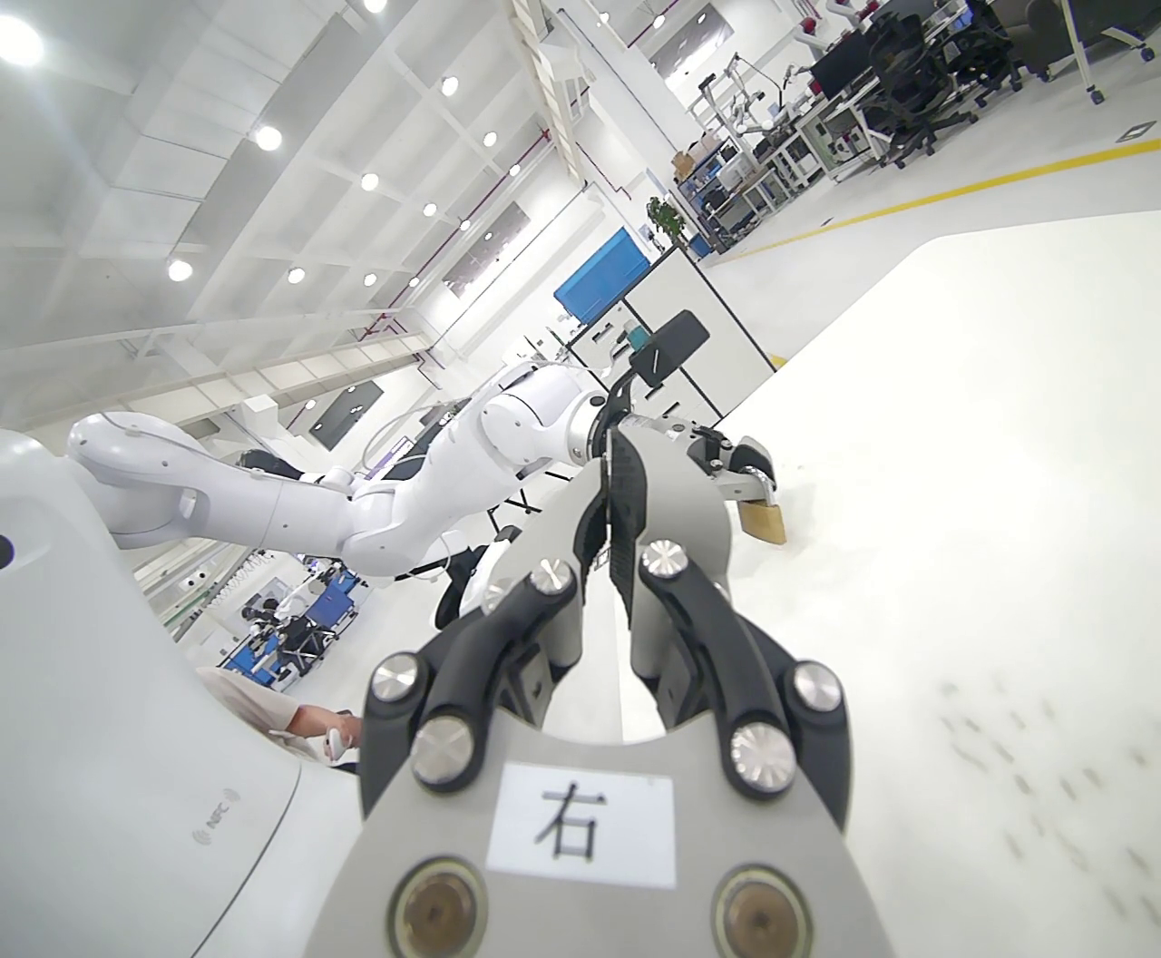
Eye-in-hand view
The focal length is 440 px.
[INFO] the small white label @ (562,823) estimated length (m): 0.023
